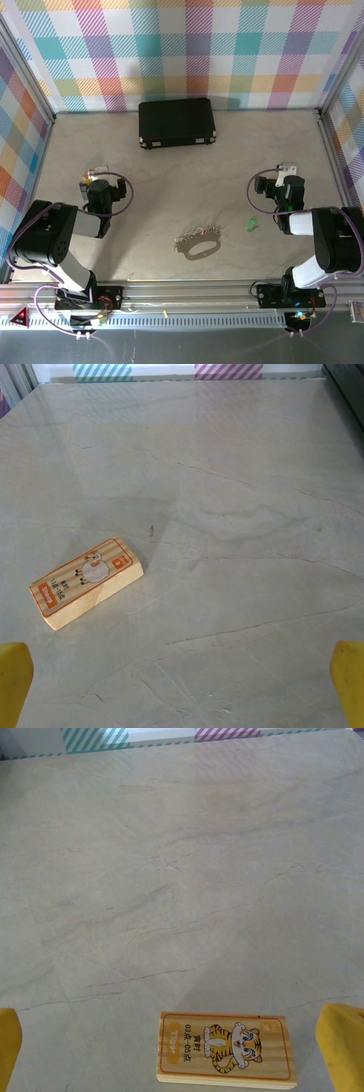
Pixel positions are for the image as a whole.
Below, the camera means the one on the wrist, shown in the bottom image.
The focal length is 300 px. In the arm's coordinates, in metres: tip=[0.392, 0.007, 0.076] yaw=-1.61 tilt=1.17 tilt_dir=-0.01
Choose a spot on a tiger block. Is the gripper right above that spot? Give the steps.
Tiger block: at (226, 1046)
Going straight down, the gripper lands at: (174, 1066)
Offset right in the picture ≈ 0.024 m
Offset up in the picture ≈ 0.008 m
Picture right, in the arm's axes = (cos(yaw), sin(yaw)) = (cos(-1.61), sin(-1.61)) = (-0.039, -0.999)
Picture up, in the arm's axes = (-sin(yaw), cos(yaw)) = (0.999, -0.039)
Move = offset right × picture right + offset up × picture up = 0.024 × (-0.039, -0.999) + 0.008 × (0.999, -0.039) = (0.007, -0.024) m
Goal = tip + move = (0.392, 0.007) + (0.007, -0.024) = (0.399, -0.017) m
Length of the move = √(0.007² + (-0.024)²) = 0.025 m
Lined up (within 0.02 m)? 0.025 ≥ 0.02, so no
